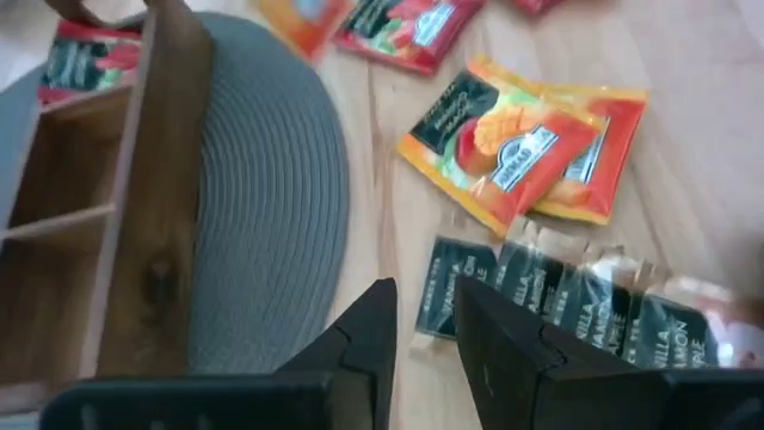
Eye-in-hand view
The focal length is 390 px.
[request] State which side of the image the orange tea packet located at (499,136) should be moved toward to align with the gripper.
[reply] Left
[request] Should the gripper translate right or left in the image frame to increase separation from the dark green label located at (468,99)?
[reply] Left
